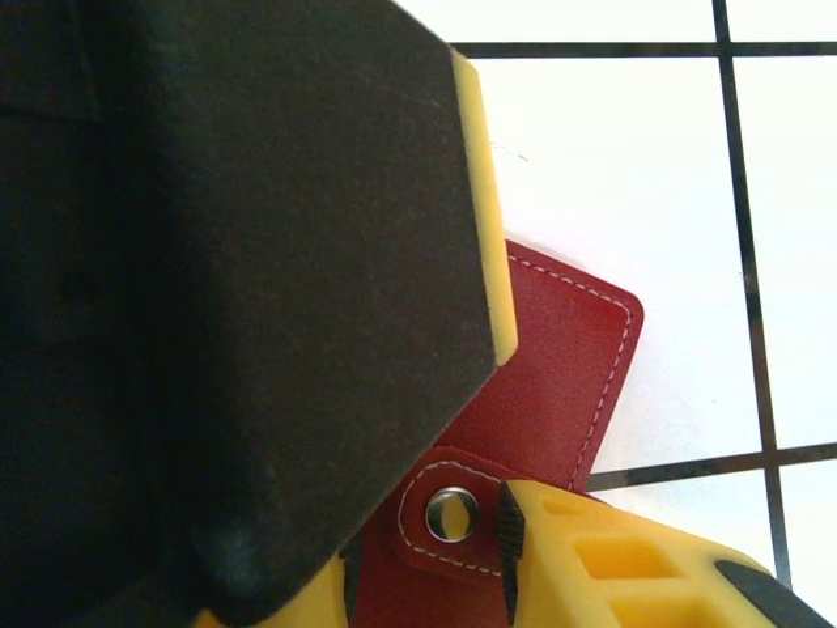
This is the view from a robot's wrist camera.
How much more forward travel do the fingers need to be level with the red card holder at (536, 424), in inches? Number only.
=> 0.6
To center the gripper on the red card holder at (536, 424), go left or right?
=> right
